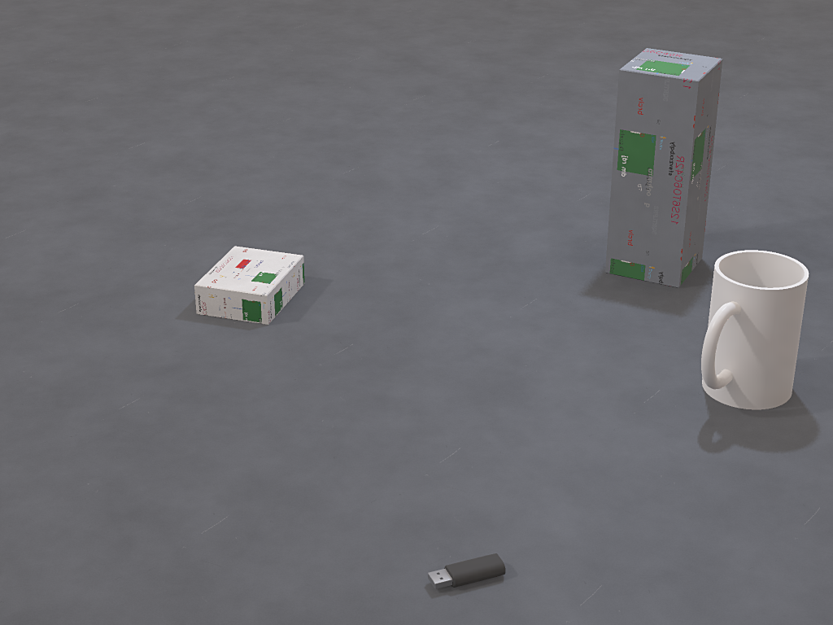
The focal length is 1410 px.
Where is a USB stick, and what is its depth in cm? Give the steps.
Location: (468, 571)
Endpoints: (430, 581), (503, 563)
Apparent span = sqrt((503 - 430)^2 + (581 - 563)^2) = 75 px
Physical span: about 4.8 cm
Depth = focal length * physical span / apparent span = 1410 * 4.8 / 75 = 90.2 cm
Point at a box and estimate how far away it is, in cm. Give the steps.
Location: (250, 285)
Endpoints: (201, 278), (297, 291)
Apparent span = sqrt((297 - 201)^2 + (291 - 278)^2) = 97 px
Physical span: about 8.6 cm
Depth = focal length * physical span / apparent span = 1410 * 8.6 / 97 = 125.0 cm
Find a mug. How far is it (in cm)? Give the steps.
Location: (753, 329)
Endpoints: (742, 407), (764, 251)
Apparent span = sqrt((764 - 742)^2 + (407 - 251)^2) = 158 px
Physical span: about 12.2 cm
Depth = focal length * physical span / apparent span = 1410 * 12.2 / 158 = 108.9 cm
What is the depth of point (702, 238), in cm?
130.0
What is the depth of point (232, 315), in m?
1.203
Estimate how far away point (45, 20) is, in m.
2.037
